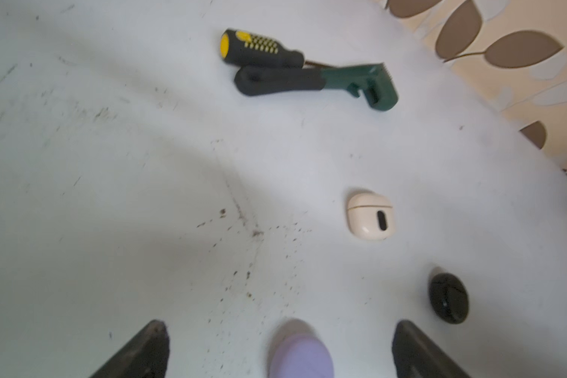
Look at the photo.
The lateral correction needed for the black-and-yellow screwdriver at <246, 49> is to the left.
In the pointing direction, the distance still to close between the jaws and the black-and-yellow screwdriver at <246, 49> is 8 inches.
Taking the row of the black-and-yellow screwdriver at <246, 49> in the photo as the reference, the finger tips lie below it.
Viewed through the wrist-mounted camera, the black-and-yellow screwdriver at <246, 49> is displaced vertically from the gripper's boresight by 4 inches up.
